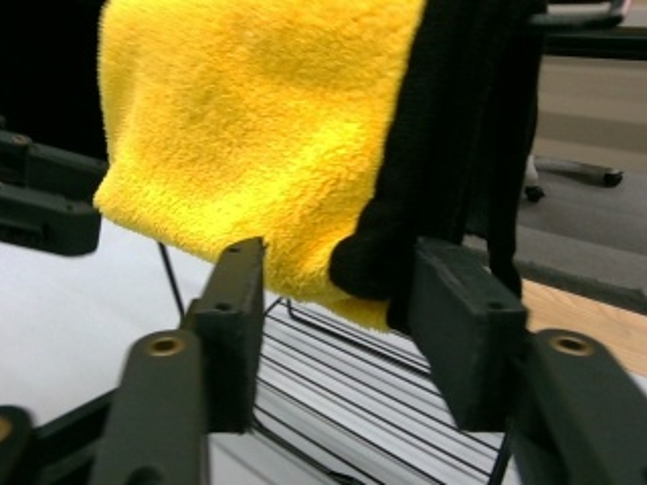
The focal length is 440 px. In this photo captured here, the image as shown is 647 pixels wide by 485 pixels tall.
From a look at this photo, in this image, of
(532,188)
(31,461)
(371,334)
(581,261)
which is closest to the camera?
(31,461)

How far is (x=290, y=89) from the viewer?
0.428 feet

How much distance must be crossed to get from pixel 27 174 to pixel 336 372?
0.253 metres

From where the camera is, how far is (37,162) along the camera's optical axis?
7.67 inches

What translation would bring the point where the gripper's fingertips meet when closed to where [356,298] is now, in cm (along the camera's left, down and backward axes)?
(-0.6, 0.6, -0.1)

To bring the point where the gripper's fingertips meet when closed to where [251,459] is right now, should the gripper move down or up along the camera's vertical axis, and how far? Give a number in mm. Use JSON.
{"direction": "down", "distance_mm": 139}

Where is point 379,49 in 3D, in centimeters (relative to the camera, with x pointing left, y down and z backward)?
(-1.4, -5.1, -11.6)

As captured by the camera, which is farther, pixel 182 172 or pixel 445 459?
pixel 445 459

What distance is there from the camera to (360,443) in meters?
0.301

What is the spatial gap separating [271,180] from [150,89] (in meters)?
0.060

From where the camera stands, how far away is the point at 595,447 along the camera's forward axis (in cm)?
5.0

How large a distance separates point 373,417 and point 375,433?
0.012 meters

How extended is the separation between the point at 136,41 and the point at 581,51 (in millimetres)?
919

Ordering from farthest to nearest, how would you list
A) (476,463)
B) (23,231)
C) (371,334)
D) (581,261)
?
(581,261) > (371,334) > (476,463) > (23,231)

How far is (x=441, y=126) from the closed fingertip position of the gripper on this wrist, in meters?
0.047

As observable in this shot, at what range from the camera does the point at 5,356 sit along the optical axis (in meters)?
0.375

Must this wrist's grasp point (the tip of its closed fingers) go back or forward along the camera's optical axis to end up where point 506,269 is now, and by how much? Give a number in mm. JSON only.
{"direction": "forward", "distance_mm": 35}

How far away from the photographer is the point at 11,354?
1.235 feet

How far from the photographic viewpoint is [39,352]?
1.237 feet

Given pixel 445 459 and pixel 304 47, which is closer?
pixel 304 47

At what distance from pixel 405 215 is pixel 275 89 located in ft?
0.183

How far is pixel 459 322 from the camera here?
0.250 feet

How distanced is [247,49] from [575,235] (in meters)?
1.622

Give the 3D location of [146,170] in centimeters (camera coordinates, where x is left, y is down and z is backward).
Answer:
(6.4, -2.6, -15.4)

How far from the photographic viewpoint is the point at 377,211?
11.8 centimetres

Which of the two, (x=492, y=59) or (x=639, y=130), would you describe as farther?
(x=639, y=130)

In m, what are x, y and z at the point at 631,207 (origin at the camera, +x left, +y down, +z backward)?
(-1.101, -0.127, -1.622)
